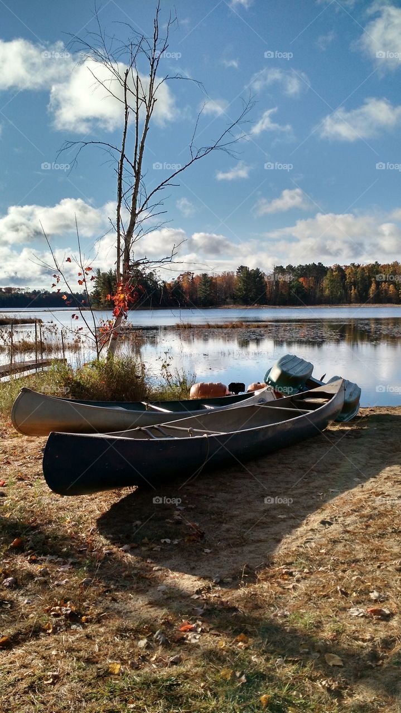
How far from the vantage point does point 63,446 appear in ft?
14.0

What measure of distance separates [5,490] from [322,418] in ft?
14.8

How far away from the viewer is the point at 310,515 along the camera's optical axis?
4746 millimetres

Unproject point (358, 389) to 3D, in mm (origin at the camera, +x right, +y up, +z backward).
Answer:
(3041, -629, -9500)

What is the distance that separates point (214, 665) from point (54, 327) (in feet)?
52.6

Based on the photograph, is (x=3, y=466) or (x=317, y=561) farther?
(x=3, y=466)

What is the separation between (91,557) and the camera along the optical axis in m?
4.01

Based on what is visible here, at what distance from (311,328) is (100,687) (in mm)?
33800

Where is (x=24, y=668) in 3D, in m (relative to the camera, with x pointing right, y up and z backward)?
(-0.96, -1.71, -2.70)

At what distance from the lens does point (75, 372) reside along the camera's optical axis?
959cm

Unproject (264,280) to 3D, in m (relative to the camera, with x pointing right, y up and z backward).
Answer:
(9.49, 11.37, -73.62)

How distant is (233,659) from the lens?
2.75 m

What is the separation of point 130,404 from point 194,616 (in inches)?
182

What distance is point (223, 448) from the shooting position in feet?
17.9

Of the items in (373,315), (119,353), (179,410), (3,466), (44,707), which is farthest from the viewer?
(373,315)

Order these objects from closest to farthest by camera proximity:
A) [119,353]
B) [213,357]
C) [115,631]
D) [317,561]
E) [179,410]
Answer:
1. [115,631]
2. [317,561]
3. [179,410]
4. [119,353]
5. [213,357]

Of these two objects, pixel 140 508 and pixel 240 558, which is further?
pixel 140 508

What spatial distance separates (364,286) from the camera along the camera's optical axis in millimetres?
77562

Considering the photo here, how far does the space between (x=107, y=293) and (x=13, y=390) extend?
118 inches

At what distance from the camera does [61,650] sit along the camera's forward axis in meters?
2.86

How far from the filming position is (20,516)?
470 centimetres

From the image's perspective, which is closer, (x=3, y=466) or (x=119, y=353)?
(x=3, y=466)

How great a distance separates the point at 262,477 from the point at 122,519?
6.33 feet
